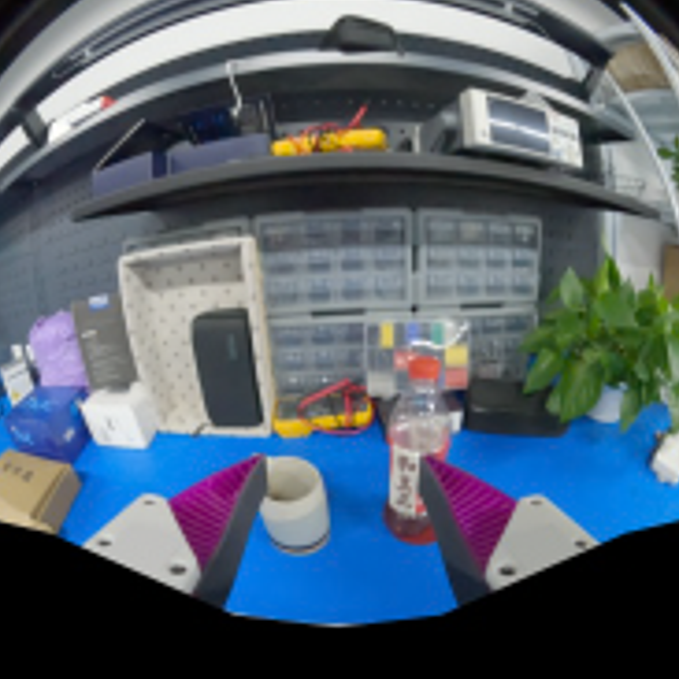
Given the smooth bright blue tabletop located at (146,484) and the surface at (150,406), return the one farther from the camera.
The surface at (150,406).
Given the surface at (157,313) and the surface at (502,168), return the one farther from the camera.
The surface at (157,313).
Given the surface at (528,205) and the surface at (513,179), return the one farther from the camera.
The surface at (528,205).
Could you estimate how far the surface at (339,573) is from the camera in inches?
11.8 in.
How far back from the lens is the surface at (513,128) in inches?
12.4 in.
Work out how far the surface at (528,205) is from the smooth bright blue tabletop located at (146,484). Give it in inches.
40.2 in.
